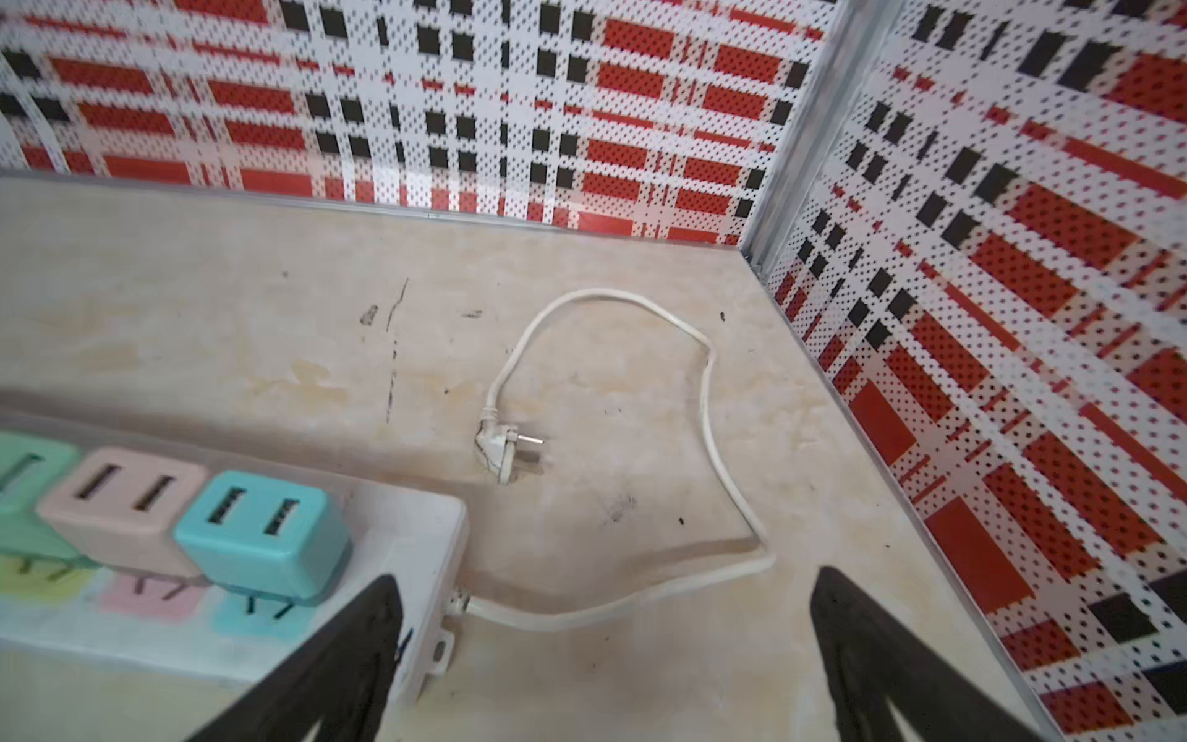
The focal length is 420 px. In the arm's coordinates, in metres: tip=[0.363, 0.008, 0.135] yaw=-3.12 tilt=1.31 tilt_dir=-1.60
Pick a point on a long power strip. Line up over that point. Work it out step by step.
Long power strip: pixel (204, 632)
Where the gripper would land: (544, 719)
Error right in the image ≈ -0.130 m
Error up in the image ≈ 0.016 m
Image right, in the arm's axes = (cos(yaw), sin(yaw)) = (cos(-3.12), sin(-3.12)) = (-1.000, -0.022)
Image up, in the arm's axes = (-sin(yaw), cos(yaw)) = (0.022, -1.000)
Move = error right × image right + error up × image up = -0.130 × (-1.000, -0.022) + 0.016 × (0.022, -1.000) = (0.130, -0.013) m
Goal = tip + move = (0.363, 0.008) + (0.130, -0.013) = (0.493, -0.005) m
Length of the move = √(0.130² + (-0.013)²) = 0.131 m
Lined up already (within 0.02 m)? 0.131 ≥ 0.02, so no
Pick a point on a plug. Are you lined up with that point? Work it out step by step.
Plug: pixel (121, 501)
Where the gripper would land: (544, 719)
Error right in the image ≈ -0.148 m
Error up in the image ≈ 0.037 m
Image right, in the arm's axes = (cos(yaw), sin(yaw)) = (cos(-3.12), sin(-3.12)) = (-1.000, -0.022)
Image up, in the arm's axes = (-sin(yaw), cos(yaw)) = (0.022, -1.000)
Move = error right × image right + error up × image up = -0.148 × (-1.000, -0.022) + 0.037 × (0.022, -1.000) = (0.149, -0.034) m
Goal = tip + move = (0.363, 0.008) + (0.149, -0.034) = (0.512, -0.026) m
Length of the move = √(0.149² + (-0.034)²) = 0.153 m
Lined up (within 0.02 m)? 0.153 ≥ 0.02, so no
